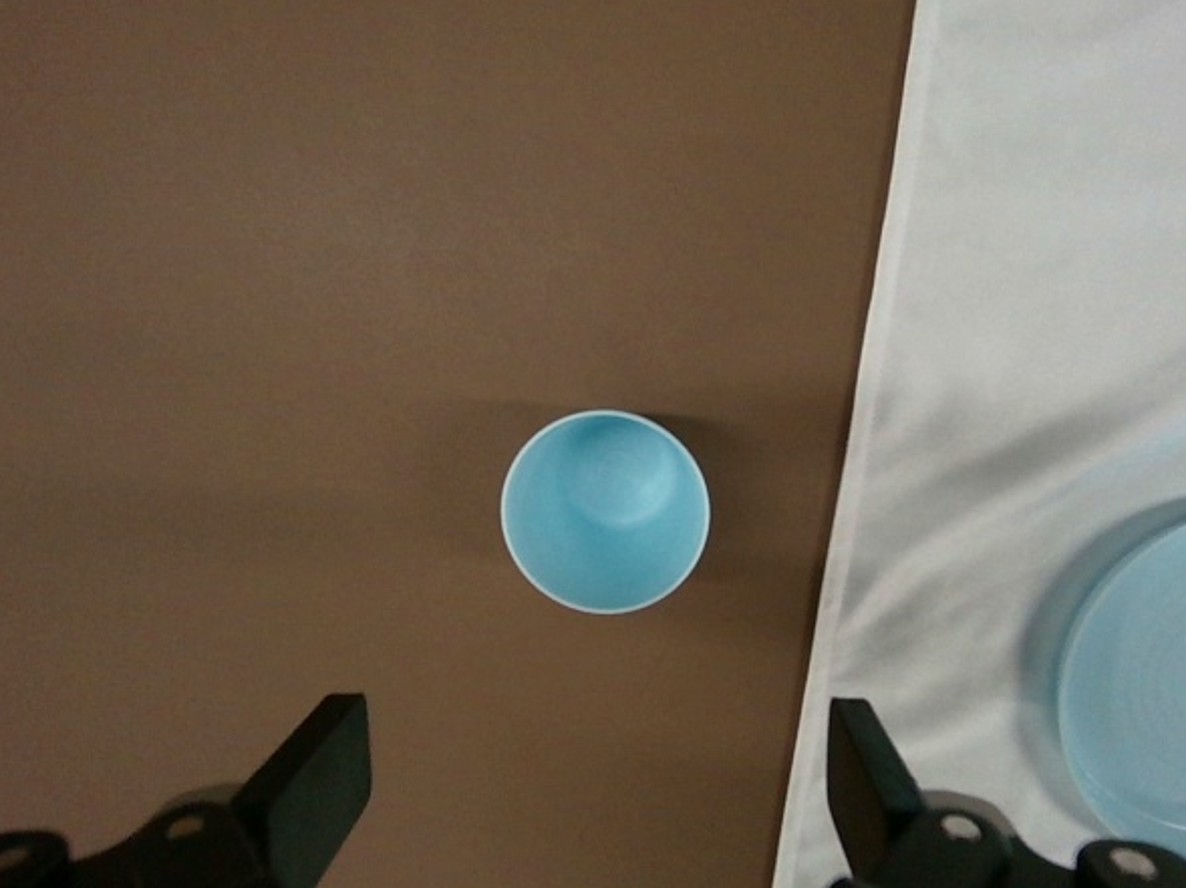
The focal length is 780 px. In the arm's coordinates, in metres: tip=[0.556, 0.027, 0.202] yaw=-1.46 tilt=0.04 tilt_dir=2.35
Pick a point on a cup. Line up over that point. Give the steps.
Cup: at (607, 508)
Going straight down, the gripper lands at: (639, 536)
Gap right in the image ≈ -0.015 m
Gap up in the image ≈ 0.010 m
Image right, in the arm's axes = (cos(yaw), sin(yaw)) = (cos(-1.46), sin(-1.46)) = (0.111, -0.994)
Image up, in the arm's axes = (-sin(yaw), cos(yaw)) = (0.994, 0.111)
Move = gap right · image right + gap up · image up = -0.015 · (0.111, -0.994) + 0.010 · (0.994, 0.111) = (0.008, 0.016) m
New position = tip + move = (0.556, 0.027) + (0.008, 0.016) = (0.564, 0.043) m
Length of the move = √(0.008² + 0.016²) = 0.018 m
Lined up to begin with (within 0.02 m)? 0.018 < 0.02, so yes
